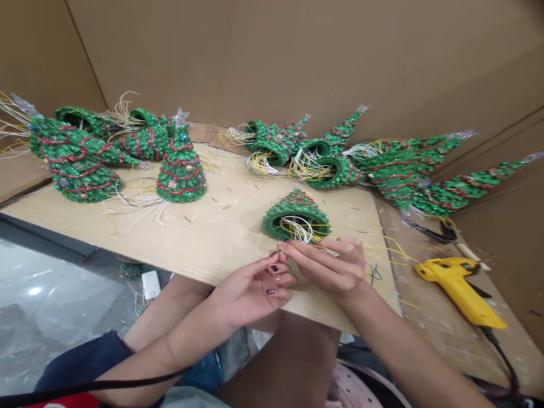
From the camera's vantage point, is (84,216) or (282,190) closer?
(84,216)

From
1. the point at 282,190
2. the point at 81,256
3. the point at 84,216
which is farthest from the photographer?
the point at 81,256

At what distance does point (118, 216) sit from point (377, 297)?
41.1 centimetres

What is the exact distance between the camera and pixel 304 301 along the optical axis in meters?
0.277

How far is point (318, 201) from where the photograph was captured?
1.526 ft

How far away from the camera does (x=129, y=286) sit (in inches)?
27.89

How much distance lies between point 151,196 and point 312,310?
13.90 inches

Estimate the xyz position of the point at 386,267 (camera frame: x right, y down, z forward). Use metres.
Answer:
(0.188, 0.147, 0.384)

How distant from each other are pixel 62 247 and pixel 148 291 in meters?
0.484

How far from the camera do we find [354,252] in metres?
0.215

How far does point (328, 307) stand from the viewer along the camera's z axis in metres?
0.279

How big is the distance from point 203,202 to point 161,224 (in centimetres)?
10.5

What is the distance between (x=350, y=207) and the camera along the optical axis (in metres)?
0.490

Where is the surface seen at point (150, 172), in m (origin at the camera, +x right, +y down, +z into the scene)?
(-0.268, -0.094, 0.344)

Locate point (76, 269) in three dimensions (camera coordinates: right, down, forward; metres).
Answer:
(-0.980, 0.449, 0.681)

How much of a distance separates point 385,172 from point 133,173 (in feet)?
1.845

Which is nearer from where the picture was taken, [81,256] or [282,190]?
[282,190]

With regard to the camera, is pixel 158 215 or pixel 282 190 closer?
pixel 158 215

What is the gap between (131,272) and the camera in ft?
2.240

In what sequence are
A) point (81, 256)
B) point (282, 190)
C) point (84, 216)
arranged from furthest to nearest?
point (81, 256)
point (282, 190)
point (84, 216)

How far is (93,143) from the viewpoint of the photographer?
26.8cm

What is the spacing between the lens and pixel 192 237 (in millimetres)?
279

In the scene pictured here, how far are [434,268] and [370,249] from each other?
82mm
